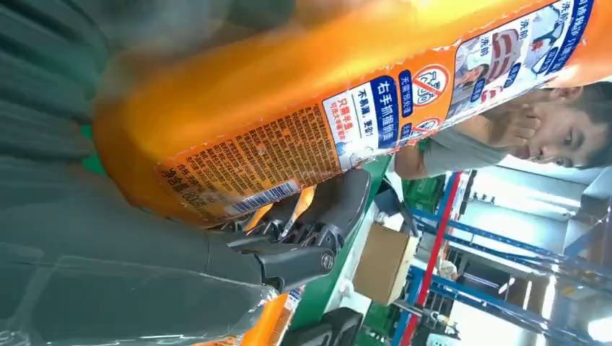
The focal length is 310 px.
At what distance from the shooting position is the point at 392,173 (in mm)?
1053

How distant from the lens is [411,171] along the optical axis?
1058 mm

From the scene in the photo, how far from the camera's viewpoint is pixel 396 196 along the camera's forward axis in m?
0.997
